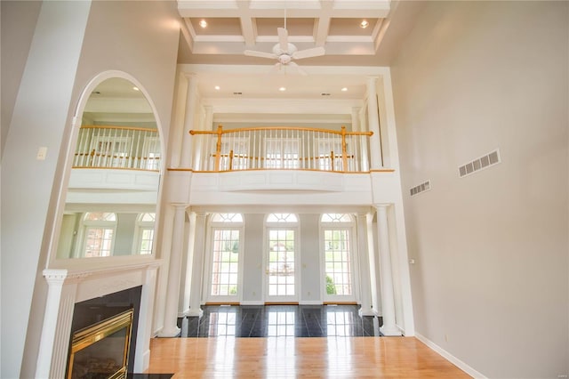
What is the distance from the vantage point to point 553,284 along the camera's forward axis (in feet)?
6.67

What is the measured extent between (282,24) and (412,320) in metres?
6.13

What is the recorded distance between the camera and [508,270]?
8.06 feet

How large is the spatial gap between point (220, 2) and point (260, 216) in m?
5.08

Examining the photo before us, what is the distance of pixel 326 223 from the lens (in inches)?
294

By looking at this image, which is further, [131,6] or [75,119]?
[131,6]

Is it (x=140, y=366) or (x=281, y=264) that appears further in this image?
(x=281, y=264)

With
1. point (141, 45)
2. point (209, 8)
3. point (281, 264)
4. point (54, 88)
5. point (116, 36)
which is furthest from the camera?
point (281, 264)

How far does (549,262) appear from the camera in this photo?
2064 millimetres

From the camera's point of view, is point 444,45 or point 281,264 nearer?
point 444,45

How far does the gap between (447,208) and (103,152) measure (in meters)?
4.19

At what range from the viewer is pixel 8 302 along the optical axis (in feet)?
6.02

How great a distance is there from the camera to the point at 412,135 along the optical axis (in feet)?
14.4

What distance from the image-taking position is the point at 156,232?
3.46 m

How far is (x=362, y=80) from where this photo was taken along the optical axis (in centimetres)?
586

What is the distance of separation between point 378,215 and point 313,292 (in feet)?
11.3

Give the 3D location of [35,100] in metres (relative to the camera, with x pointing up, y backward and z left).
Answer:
(0.76, -2.16, 2.13)

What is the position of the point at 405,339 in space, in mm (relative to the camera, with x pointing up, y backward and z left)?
(-2461, -4141, -1993)

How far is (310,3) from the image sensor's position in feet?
14.7

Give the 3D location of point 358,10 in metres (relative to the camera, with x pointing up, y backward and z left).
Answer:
(3.16, -4.45, -1.31)

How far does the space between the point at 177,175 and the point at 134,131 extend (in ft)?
5.17

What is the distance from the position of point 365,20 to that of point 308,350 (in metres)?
5.89

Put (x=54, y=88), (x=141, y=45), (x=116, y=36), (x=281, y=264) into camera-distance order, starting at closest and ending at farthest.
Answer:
(x=54, y=88) < (x=116, y=36) < (x=141, y=45) < (x=281, y=264)
